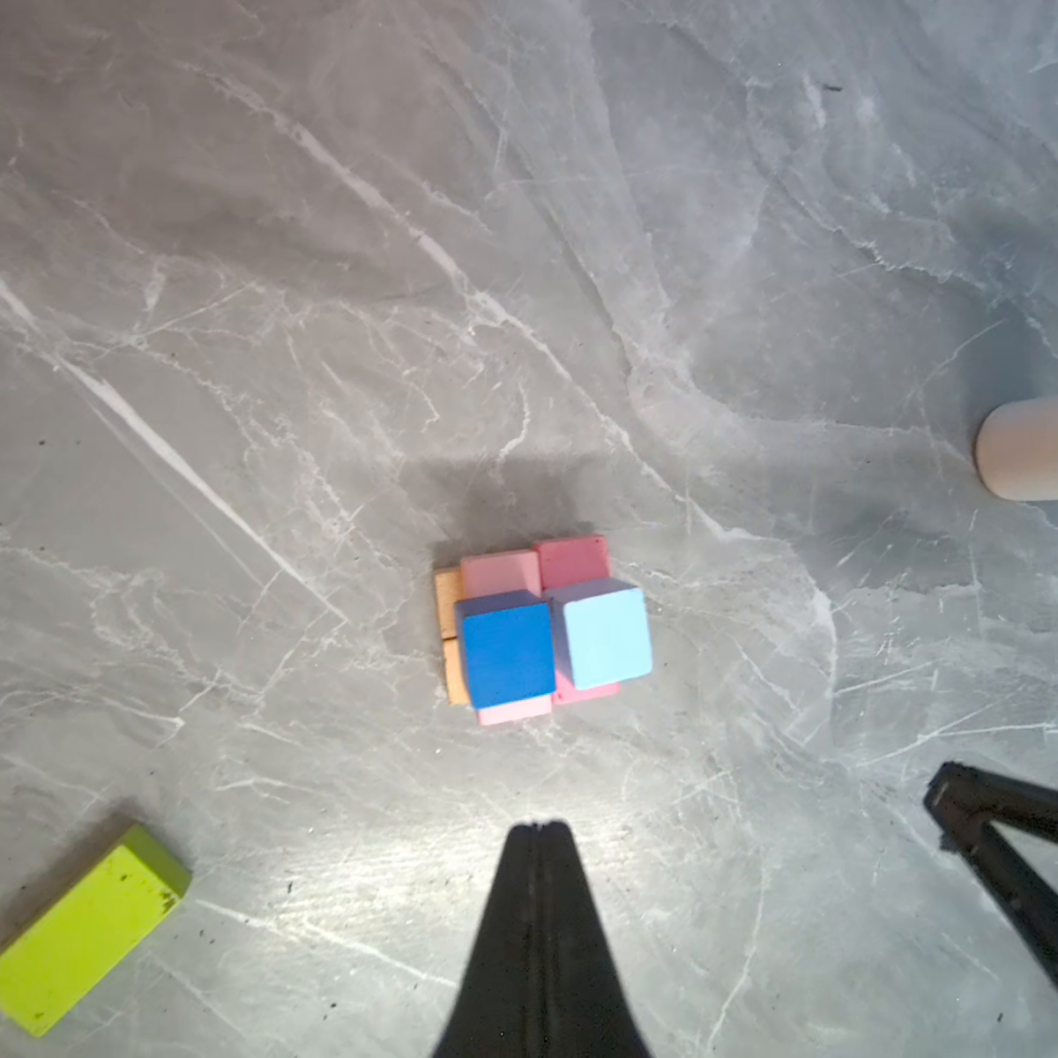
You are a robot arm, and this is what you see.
[request] I'm about to grab the lime bar at (41, 975). How wide is it? A rough figure will do. Reply in plain English.
[reply] The physical width of the lime bar at (41, 975) comes out to 30 mm.
[request] What distance separates the light-blue cube at (599, 622) from the camera? A rough figure will do. Reply in plain English.
[reply] The light-blue cube at (599, 622) has a depth from the camera of 206 mm.
